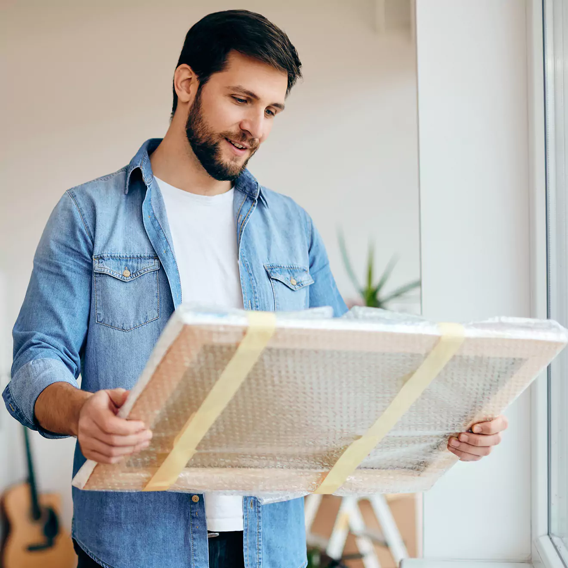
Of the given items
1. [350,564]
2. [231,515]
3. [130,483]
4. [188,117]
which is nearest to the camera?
[130,483]

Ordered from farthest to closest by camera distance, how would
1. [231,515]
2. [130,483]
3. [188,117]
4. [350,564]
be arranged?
[350,564] > [188,117] > [231,515] > [130,483]

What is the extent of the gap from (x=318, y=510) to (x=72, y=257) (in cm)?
172

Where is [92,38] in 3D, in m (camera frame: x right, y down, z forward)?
(-0.80, -1.03, 2.46)

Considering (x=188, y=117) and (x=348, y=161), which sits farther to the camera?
(x=348, y=161)

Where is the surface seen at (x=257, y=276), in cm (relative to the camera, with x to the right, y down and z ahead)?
(-5, -1, 112)

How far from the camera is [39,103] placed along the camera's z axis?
2.45 metres

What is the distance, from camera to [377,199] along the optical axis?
97.2 inches

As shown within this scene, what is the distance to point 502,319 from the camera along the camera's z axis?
0.58 m

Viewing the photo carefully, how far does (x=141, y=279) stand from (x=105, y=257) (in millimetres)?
71

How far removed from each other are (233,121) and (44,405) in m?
0.64

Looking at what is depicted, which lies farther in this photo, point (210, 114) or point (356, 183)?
point (356, 183)

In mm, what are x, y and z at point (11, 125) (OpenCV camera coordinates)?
(-1128, -656, 2436)

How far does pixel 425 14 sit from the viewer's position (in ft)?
4.42

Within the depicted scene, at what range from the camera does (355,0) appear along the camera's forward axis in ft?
8.16

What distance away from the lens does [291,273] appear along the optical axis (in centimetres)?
118

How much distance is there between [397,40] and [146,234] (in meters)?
1.84

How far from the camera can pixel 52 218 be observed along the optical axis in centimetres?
104

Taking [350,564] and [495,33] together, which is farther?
[350,564]

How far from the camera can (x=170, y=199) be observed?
1.15 metres

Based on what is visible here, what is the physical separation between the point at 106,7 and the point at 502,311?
208 centimetres

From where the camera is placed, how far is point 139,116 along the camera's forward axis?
8.09 feet

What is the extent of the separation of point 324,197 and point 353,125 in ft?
1.09
